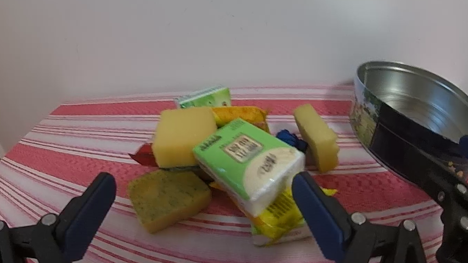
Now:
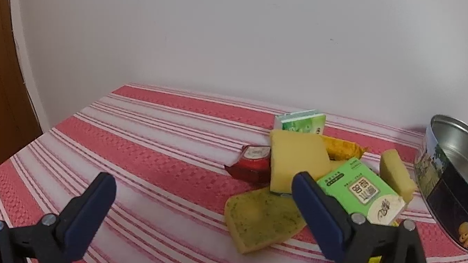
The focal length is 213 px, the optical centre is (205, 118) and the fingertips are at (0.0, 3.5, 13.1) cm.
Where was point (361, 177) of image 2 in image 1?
[240, 136]
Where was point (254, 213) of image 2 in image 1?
[150, 192]
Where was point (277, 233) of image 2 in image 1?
[172, 207]
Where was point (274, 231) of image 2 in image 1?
[169, 206]
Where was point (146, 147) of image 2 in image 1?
[74, 154]
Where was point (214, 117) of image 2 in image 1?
[131, 115]
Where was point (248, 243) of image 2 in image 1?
[144, 219]
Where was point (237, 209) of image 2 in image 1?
[136, 190]
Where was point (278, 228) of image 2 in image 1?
[173, 203]
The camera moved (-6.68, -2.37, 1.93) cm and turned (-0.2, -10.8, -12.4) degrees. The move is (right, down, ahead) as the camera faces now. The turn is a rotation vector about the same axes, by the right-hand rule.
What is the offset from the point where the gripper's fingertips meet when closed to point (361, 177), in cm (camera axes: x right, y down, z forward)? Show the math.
Same point in image 1: (240, 136)
Lens distortion: too large to triangulate
Depth by eye ≈ 14.0 cm
Right of the camera ≈ 13.2 cm
Down from the camera ≈ 5.0 cm
From the fingertips = (right, down, depth) − fingertips = (13.2, 5.0, 14.0) − (0.0, 3.5, 13.1) = (13.2, 1.5, 0.9) cm
Between the fingers? no
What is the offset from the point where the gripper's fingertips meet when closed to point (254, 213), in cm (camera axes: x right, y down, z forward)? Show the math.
Same point in image 1: (150, 192)
Lens distortion: too large to triangulate
Depth by eye ≈ 16.7 cm
Right of the camera ≈ 4.2 cm
Down from the camera ≈ 8.2 cm
From the fingertips = (right, down, depth) − fingertips = (4.2, 8.2, 16.7) − (0.0, 3.5, 13.1) = (4.2, 4.7, 3.6) cm
Between the fingers? no
